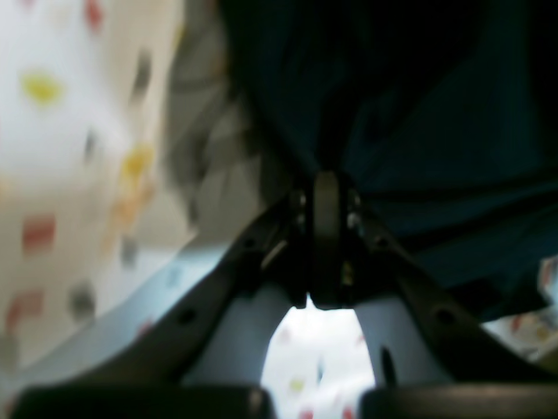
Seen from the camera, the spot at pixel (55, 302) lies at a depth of 0.118 m.
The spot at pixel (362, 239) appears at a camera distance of 0.086 m.
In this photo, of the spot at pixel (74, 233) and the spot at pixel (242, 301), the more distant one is the spot at pixel (74, 233).
